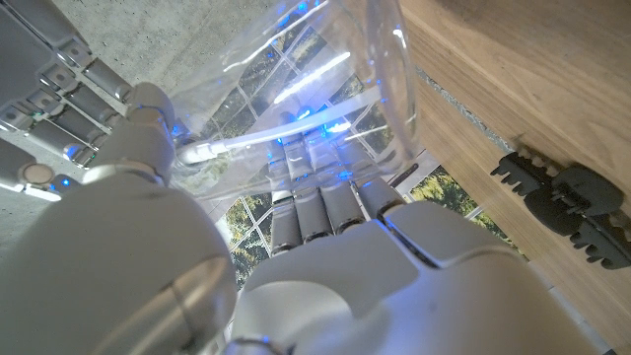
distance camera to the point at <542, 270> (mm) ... 397
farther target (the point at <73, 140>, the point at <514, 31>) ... point at <73, 140>
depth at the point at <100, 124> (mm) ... 206
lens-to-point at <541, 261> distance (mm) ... 373
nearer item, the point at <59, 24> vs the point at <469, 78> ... point at <59, 24>
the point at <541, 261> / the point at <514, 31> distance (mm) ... 402
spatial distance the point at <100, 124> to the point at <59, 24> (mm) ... 74
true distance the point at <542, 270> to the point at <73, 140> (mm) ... 675
